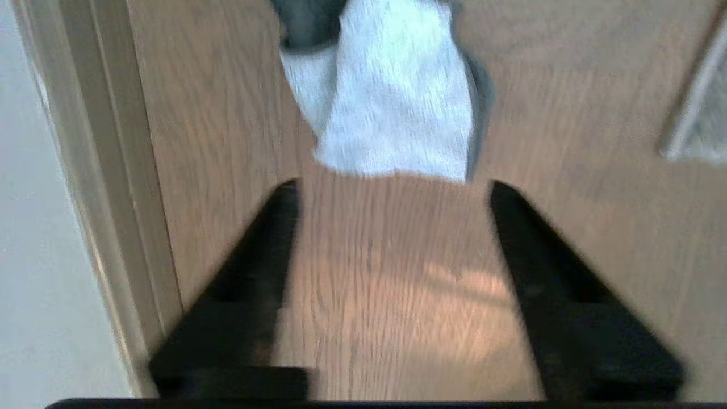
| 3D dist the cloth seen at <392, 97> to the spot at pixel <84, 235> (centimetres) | 24 |
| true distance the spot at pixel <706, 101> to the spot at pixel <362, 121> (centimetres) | 22 |
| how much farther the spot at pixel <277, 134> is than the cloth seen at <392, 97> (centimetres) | 7 |
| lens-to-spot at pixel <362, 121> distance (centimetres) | 24 |
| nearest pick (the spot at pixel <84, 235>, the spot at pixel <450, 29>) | spot at pixel <450, 29> |
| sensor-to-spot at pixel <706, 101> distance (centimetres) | 24 |
